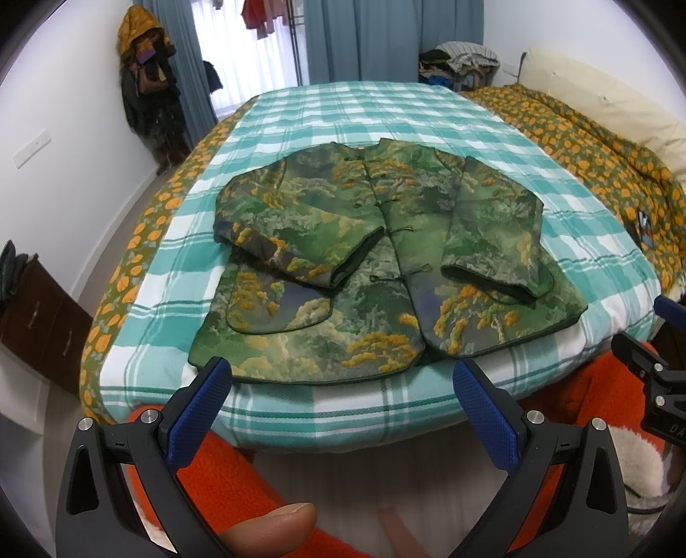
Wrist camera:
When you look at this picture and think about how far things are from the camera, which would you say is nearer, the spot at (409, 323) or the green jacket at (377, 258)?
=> The spot at (409, 323)
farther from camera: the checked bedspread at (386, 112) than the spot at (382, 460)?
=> Yes
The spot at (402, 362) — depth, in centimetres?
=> 26.7 cm
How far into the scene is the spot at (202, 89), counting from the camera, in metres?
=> 1.842 m
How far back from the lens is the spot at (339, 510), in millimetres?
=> 532 mm
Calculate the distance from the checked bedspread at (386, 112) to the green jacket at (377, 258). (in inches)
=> 35.5 in
